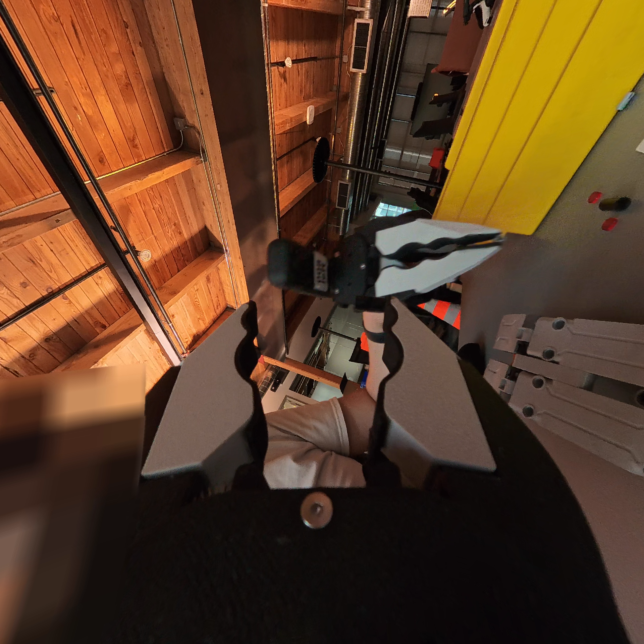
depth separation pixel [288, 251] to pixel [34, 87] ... 1551 millimeters
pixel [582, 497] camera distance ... 132 millimeters
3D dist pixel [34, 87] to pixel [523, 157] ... 2948 millimeters
